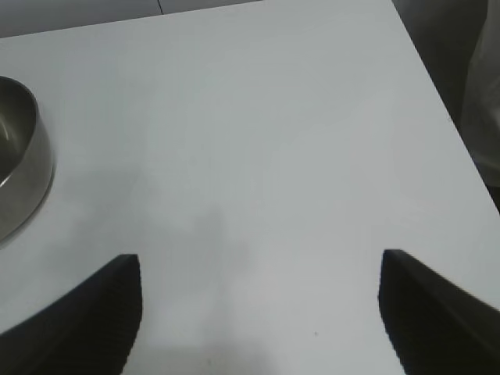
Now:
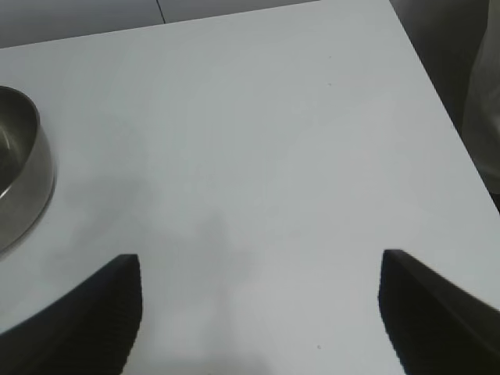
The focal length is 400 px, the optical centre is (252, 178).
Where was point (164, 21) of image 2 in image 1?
[162, 12]
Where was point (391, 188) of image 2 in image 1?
[390, 183]
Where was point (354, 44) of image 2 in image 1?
[354, 38]
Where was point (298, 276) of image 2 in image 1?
[297, 270]
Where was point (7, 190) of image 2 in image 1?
[6, 179]
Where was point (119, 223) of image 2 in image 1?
[118, 214]
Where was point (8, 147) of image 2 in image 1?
[7, 137]
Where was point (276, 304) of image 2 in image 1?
[274, 296]
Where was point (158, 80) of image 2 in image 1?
[157, 72]
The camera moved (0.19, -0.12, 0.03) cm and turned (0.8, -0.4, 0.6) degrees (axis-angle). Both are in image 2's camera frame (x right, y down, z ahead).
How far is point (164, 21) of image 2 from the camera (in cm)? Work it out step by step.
In image 1: (162, 12)
Lens distortion: small
Without the rotation = (162, 12) rotated by (-0.8, 0.4, -0.6) degrees = (164, 20)
Parallax in y = 20 - 21 = -1 px, too small to triangulate
Estimated depth ≈ 60.7 cm
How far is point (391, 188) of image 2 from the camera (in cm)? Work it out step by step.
In image 1: (390, 183)
Lens distortion: small
Without the rotation = (390, 183) rotated by (-0.8, 0.4, -0.6) degrees = (393, 187)
Parallax in x = 393 - 391 = 2 px, too small to triangulate
Estimated depth ≈ 37.1 cm
